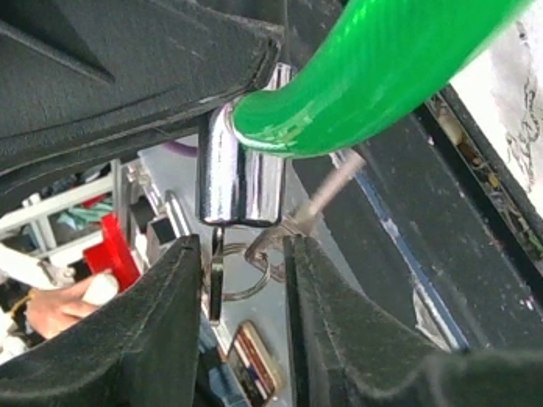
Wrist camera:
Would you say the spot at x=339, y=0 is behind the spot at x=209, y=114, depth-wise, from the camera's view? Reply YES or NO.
YES.
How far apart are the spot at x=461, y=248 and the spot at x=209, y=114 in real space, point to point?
0.161 m.
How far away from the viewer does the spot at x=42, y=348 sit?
0.083 m.
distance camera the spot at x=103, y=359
0.077 m.
